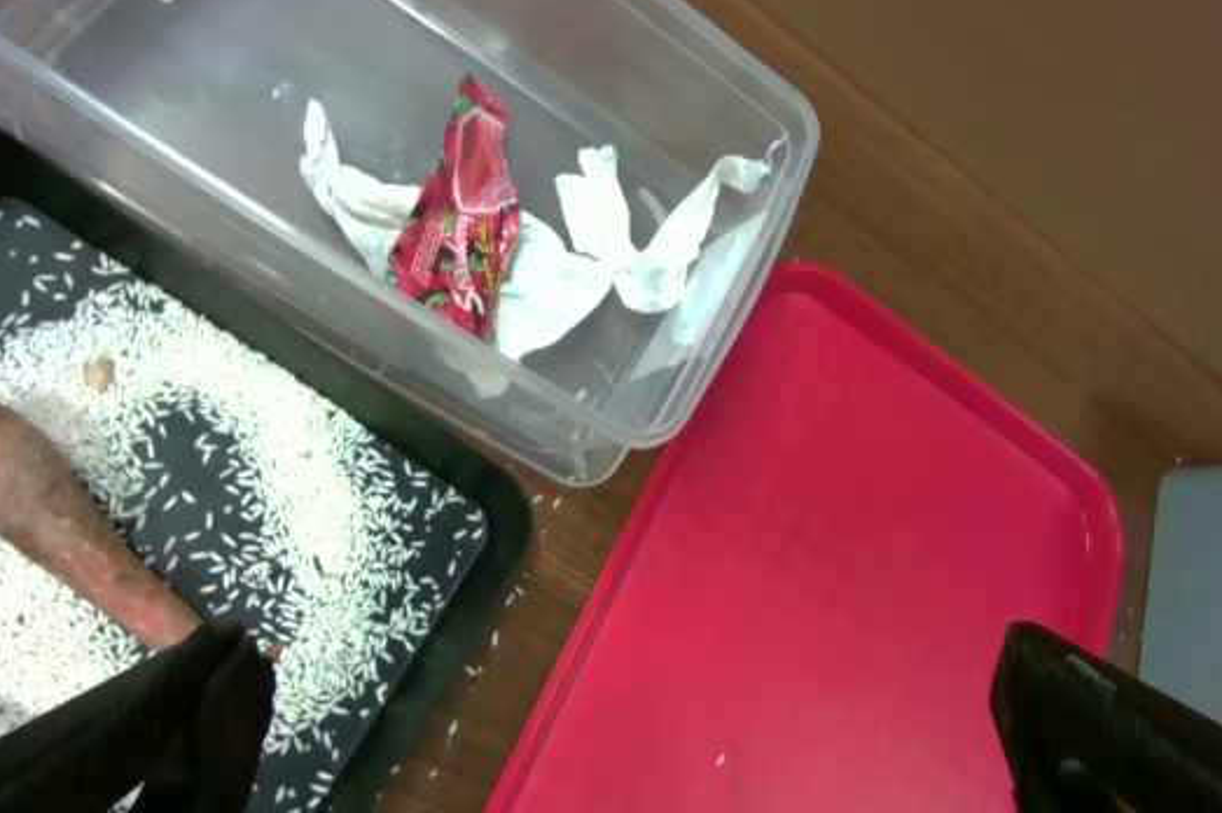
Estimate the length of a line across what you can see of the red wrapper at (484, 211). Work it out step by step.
Real size ≈ 4.5 cm
Opposite edges: (425, 187), (518, 225)
Size in pixels = √((518 - 425)² + (225 - 187)²) = 100 px
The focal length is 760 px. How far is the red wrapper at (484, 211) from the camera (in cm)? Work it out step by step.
Depth = focal length · real size / size in pixels = 760 · 4.5 / 100 = 34.2 cm
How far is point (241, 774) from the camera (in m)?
0.09
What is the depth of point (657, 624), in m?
0.36
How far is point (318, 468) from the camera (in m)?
0.32
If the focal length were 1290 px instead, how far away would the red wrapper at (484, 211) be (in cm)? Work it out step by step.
Depth = focal length · real size / size in pixels = 1290 · 4.5 / 100 = 58.0 cm
